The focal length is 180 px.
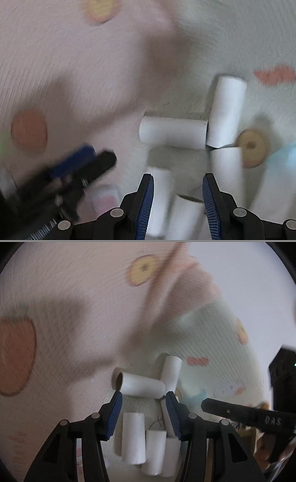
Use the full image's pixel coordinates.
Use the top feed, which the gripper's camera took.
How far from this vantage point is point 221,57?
0.752 feet

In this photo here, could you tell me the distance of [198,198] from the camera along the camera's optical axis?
0.792ft

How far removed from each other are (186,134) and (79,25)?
221 millimetres

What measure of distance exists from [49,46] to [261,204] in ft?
1.099

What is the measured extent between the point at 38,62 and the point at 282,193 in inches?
13.80

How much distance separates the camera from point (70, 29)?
8.25 inches

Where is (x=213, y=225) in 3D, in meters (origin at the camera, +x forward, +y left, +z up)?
(0.078, -0.033, -0.056)

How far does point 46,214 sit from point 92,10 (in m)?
0.249

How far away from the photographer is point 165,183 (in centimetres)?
24.1

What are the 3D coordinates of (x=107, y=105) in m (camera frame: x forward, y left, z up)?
(0.288, 0.067, 0.023)

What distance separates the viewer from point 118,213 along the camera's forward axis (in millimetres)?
81

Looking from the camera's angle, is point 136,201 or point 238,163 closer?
point 136,201

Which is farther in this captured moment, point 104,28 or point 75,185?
point 104,28

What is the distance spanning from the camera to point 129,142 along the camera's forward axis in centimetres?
31.4

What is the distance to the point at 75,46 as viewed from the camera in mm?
225

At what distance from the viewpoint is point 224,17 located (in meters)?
0.174

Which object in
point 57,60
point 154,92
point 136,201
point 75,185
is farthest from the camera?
point 154,92

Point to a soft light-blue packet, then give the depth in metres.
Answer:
(283, 179), 0.157 metres
